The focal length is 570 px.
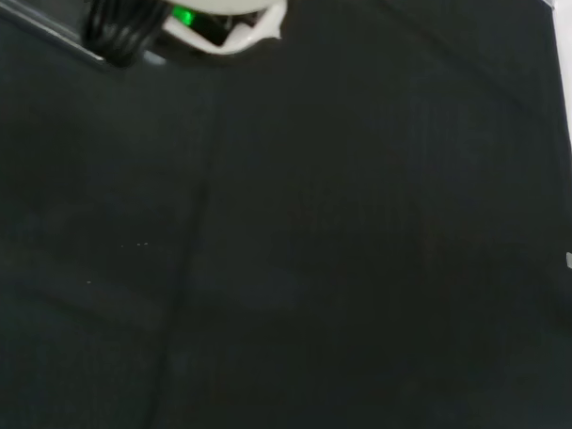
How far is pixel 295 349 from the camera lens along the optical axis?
407mm

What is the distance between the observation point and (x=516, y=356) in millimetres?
554

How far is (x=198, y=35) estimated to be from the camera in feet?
1.42

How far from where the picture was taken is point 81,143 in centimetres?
36.2

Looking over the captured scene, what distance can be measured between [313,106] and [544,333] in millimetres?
338

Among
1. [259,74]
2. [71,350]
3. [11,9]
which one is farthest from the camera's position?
[259,74]

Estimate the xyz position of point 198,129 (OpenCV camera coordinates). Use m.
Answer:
(-0.064, -0.062, 0.419)

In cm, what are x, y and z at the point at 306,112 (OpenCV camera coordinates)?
(1.7, -8.8, 49.2)

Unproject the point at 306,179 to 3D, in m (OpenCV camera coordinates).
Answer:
(0.016, -0.029, 0.467)

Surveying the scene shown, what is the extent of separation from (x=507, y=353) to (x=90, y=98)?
1.412 ft

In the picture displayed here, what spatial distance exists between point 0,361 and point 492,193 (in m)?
0.50

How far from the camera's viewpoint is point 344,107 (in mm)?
524

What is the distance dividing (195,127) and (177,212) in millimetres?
69

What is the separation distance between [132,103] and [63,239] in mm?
109

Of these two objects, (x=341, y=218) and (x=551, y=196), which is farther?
(x=551, y=196)

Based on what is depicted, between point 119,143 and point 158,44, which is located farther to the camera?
point 158,44

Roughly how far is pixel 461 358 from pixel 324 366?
15.6cm

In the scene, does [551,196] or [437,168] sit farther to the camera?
[551,196]

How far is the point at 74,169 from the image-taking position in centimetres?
35.4

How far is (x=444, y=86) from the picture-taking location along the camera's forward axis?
635mm

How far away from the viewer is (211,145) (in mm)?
421

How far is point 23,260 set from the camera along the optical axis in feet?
1.05

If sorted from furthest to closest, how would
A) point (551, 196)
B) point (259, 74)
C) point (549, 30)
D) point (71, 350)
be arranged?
point (549, 30), point (551, 196), point (259, 74), point (71, 350)
